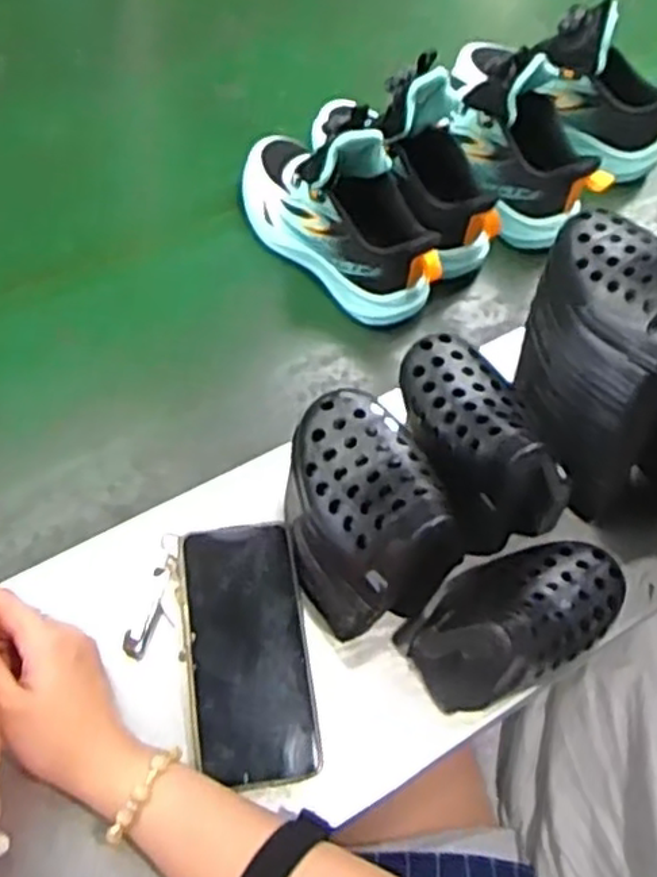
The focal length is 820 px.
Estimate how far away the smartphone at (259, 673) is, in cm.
51.6
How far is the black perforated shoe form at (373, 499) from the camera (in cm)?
51.0
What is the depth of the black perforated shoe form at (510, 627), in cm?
51.8
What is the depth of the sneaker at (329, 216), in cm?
67.9
